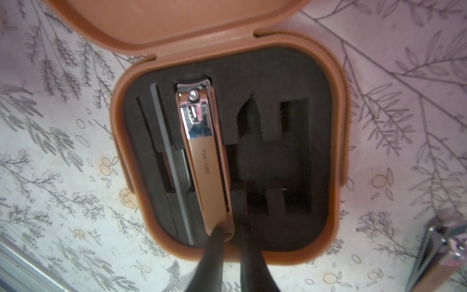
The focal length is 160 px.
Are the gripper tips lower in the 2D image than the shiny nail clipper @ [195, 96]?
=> Yes.
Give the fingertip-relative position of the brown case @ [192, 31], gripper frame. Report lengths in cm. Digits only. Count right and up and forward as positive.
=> (-1.6, +9.6, +1.5)
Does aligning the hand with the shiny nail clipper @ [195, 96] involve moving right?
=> No.
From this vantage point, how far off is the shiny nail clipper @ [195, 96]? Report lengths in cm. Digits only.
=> 7.4
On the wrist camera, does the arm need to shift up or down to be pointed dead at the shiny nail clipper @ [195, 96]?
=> up
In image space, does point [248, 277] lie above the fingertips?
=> No.
